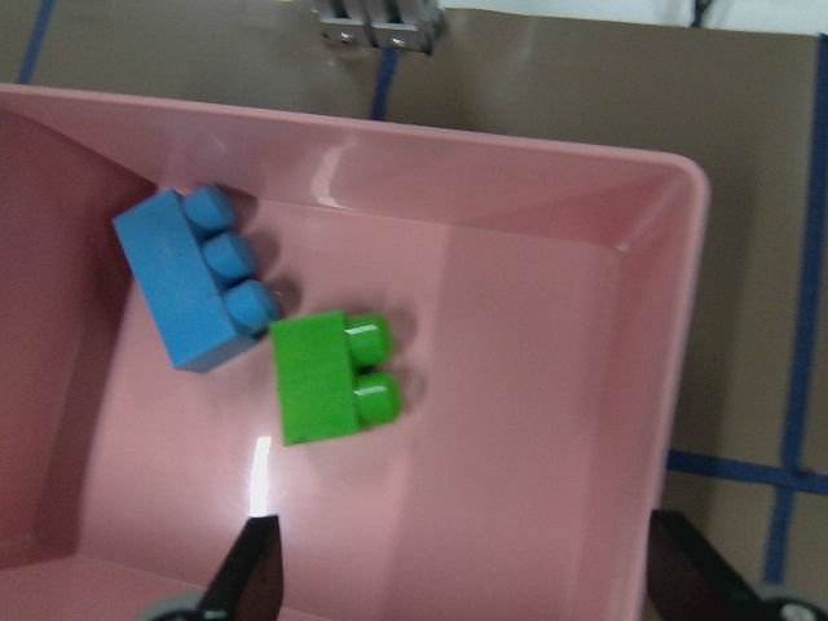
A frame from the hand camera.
the blue brick @ (194, 268) longest dimension (mm) ... 97
the blue brick @ (194, 268) width, estimated (mm) ... 61
dist the green brick @ (329, 397) to the blue brick @ (194, 268) (mm) ... 103
